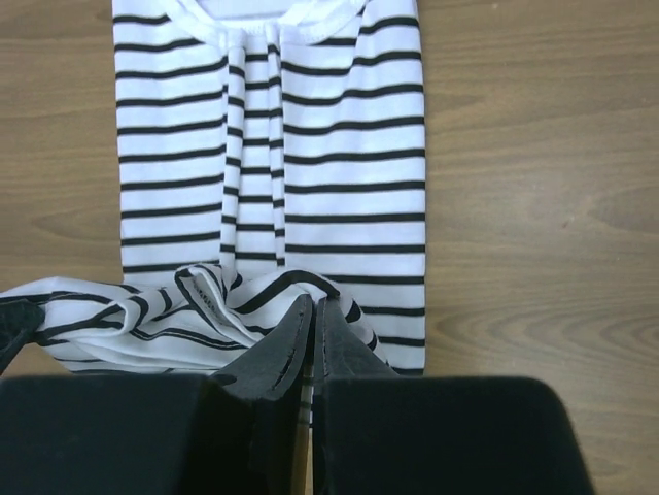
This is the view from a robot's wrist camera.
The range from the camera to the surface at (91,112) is 11.4 inches.
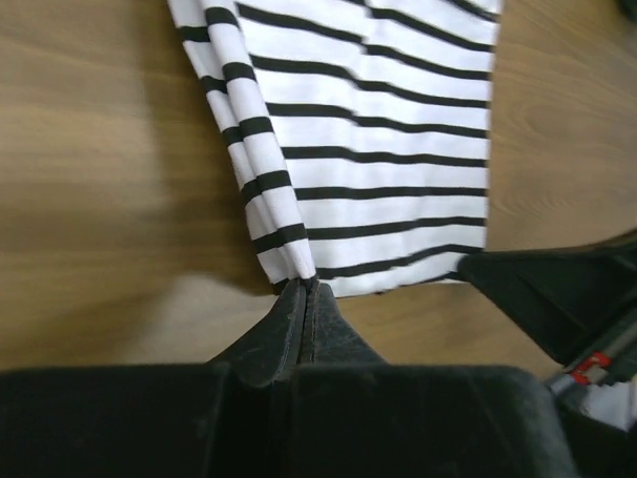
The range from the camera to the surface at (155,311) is 6.5 inches.
